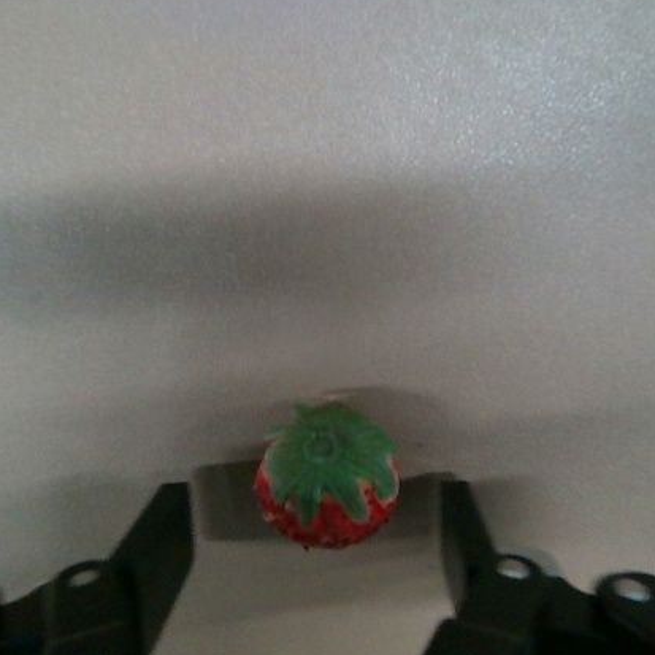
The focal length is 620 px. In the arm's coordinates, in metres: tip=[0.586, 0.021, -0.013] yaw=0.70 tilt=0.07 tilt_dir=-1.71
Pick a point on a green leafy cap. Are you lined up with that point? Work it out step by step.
Green leafy cap: pixel (329, 486)
Where the gripper would land: (315, 508)
Error right in the image: about 0.006 m
Error up in the image: about 0.021 m
Image right, in the arm's axes = (cos(yaw), sin(yaw)) = (cos(0.70), sin(0.70)) = (0.765, 0.644)
Image up, in the arm's axes = (-sin(yaw), cos(yaw)) = (-0.644, 0.765)
Move = error right * image right + error up * image up = 0.006 * (0.765, 0.644) + 0.021 * (-0.644, 0.765) = (-0.009, 0.020) m
Goal = tip + move = (0.586, 0.021) + (-0.009, 0.020) = (0.577, 0.041) m
Distance to move = sqrt((-0.009)^2 + 0.020^2) = 0.022 m
Lined up (within 0.02 m)? 0.022 >= 0.02, so no
